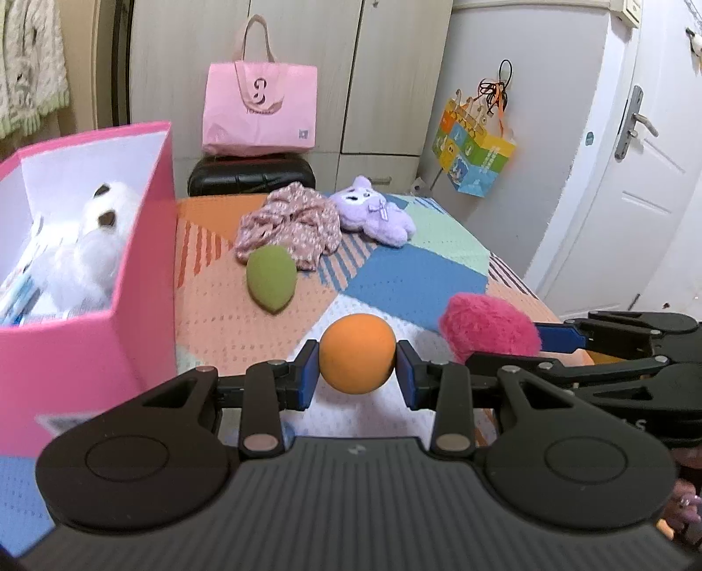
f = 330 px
Input: Horizontally, relative to the pink box @ (110, 371), is the orange ball @ (356, 348) left or right in the picture?
[A] right
[B] left
Output: A
Input: Moving the orange ball @ (356, 348) horizontally to reach the colourful bag @ (471, 155): right or left?
[A] right
[B] left
Output: A
Input: Does the green sponge @ (271, 272) span more than 2.1 cm in width?
[A] Yes
[B] No
Output: A
Input: Toward the pink tote bag @ (259, 106) in the image: is the green sponge @ (271, 272) moved up or down?
[A] down
[B] up
Output: B
Input: To get the green sponge @ (271, 272) over to the pink box @ (110, 371), would it have to go right or left in the image?
[A] right
[B] left
Output: B
Input: Going by the image alone, is the pink tote bag @ (259, 106) on the right or the left of the colourful bag @ (471, 155)?
[A] right
[B] left
Output: B
